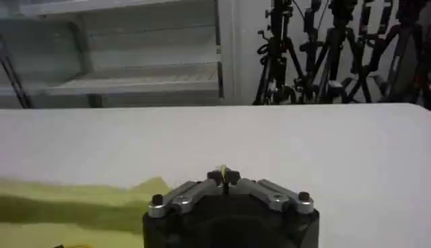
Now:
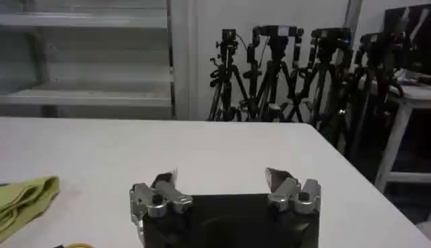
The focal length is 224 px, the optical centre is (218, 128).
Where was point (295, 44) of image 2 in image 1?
[365, 3]
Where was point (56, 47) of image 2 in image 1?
[97, 34]
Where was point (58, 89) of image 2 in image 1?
[101, 77]
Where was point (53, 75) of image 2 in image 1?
[96, 64]
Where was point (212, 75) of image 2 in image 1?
[259, 51]
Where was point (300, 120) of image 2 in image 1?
[368, 99]
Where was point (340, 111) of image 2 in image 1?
[429, 85]
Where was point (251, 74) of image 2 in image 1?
[309, 46]
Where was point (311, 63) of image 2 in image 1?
[384, 26]
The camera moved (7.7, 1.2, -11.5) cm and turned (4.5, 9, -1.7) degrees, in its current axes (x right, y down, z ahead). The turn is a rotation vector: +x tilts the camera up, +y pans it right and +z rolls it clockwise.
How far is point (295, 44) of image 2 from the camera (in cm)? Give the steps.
Match in image 1: (365, 3)
Lens distortion: small
Without the rotation = (365, 3) rotated by (-4.5, -9, 1.7) degrees = (318, 38)
Parallax in x = 318 - 295 = 23 px
Pixels from centre = 318 - 218 = 100 px
Depth = (focal length * move right - pixels from centre * move ahead) / parallax = (224 * 7.7 - 100 * (-11.5)) / 23 = (1724.8 - (-1150)) / 23 = 2874.8 / 23 = 125.0 cm
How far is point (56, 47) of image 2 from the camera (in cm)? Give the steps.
Match in image 1: (97, 34)
Lens distortion: small
Without the rotation = (97, 34) rotated by (-4.5, -9, 1.7) degrees = (55, 41)
Parallax in y = 41 - 47 = -6 px, too small to triangulate
Depth by eye ≈ 136.6 cm
